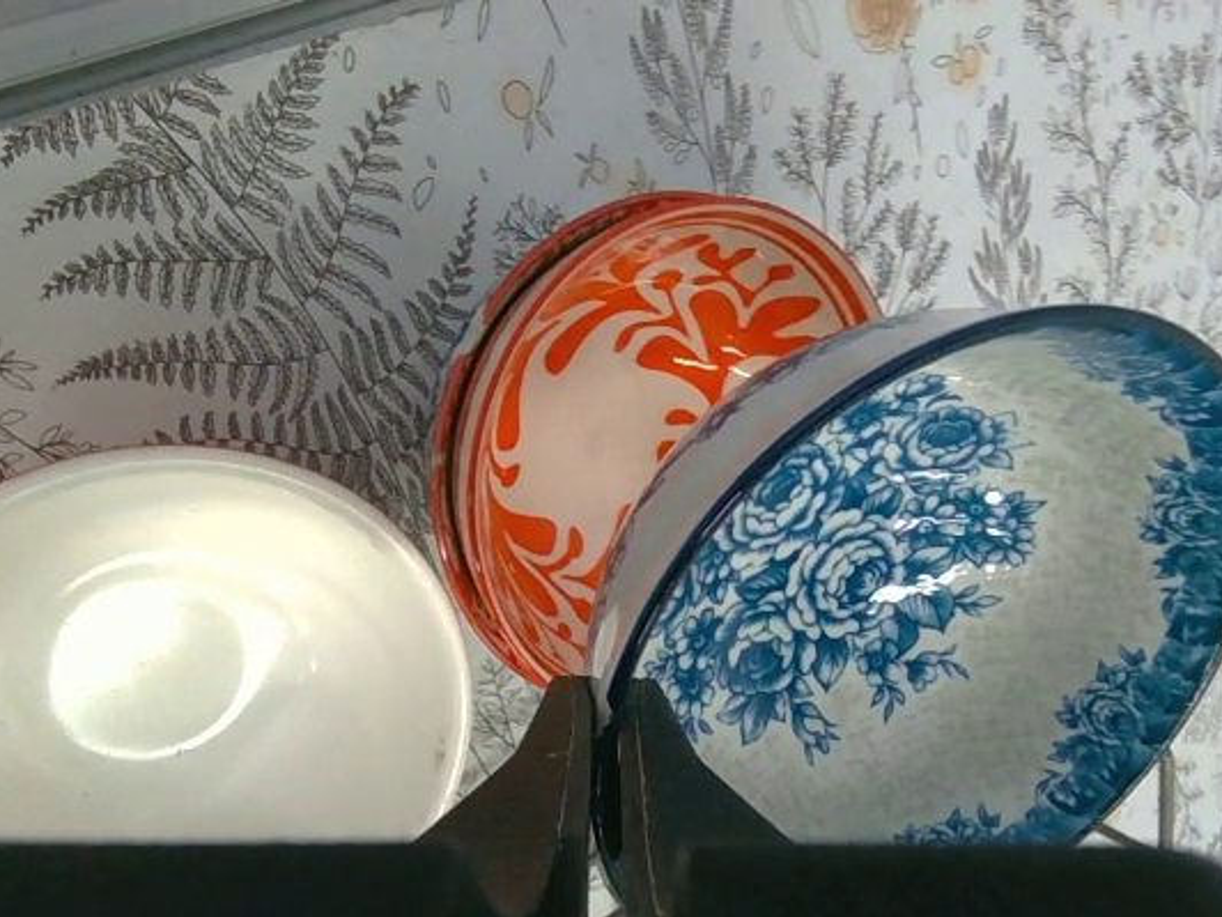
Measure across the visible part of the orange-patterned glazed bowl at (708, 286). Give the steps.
True size ≈ 10.1 cm
Opposite edges: (471, 577), (778, 208)
Size in the image = √((778 - 471)² + (577 - 208)²) = 480 px
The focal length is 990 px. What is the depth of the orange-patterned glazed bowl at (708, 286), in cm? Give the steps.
Depth = focal length · true size / size in the image = 990 · 10.1 / 480 = 20.8 cm
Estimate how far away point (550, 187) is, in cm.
25.1
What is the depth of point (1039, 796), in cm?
18.6
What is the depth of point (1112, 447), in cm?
16.5
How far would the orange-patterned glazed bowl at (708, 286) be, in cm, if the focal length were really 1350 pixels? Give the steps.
Depth = focal length · true size / size in the image = 1350 · 10.1 / 480 = 28.4 cm
